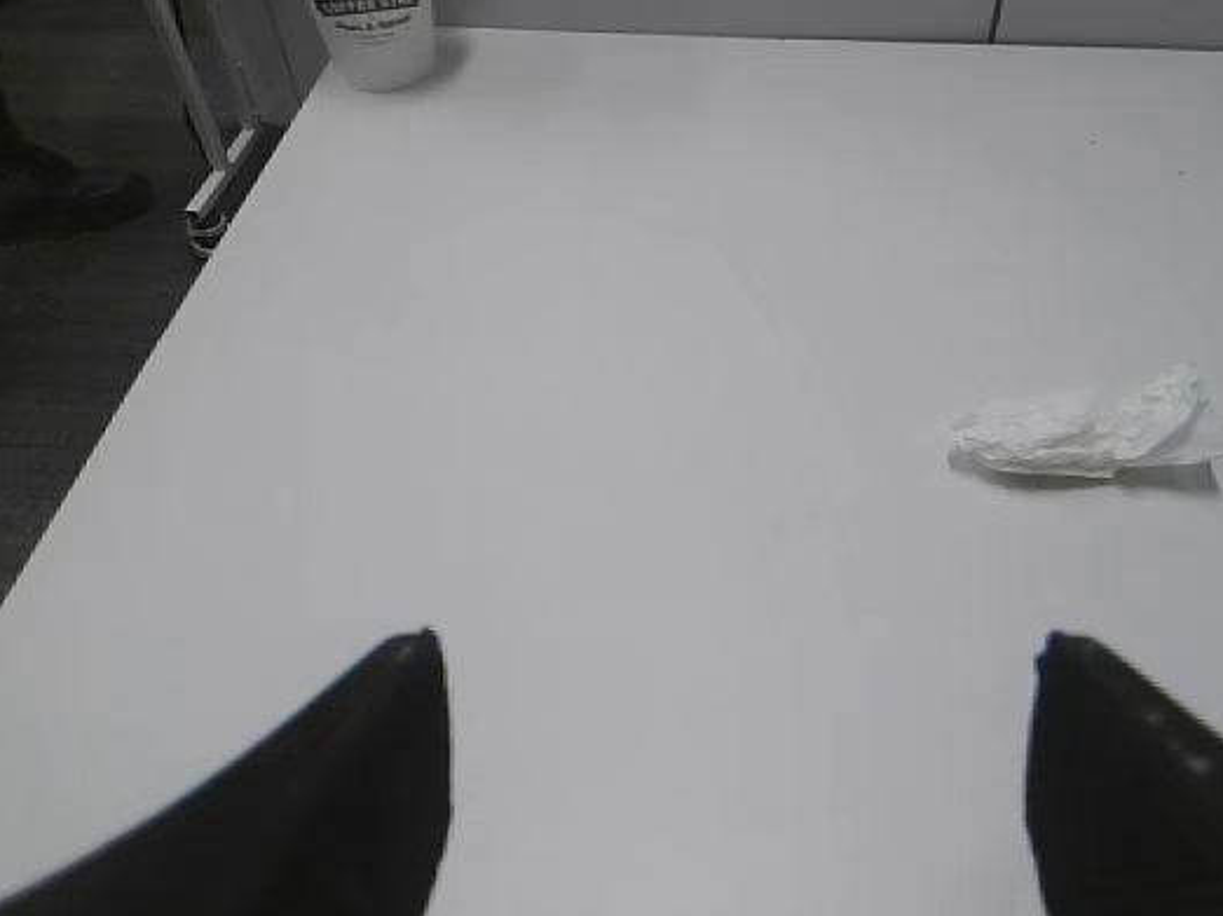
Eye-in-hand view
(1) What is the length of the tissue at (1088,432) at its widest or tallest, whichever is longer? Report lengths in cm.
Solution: Approx. 9.9 centimeters.
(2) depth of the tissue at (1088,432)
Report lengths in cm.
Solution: Approx. 45.5 centimeters.
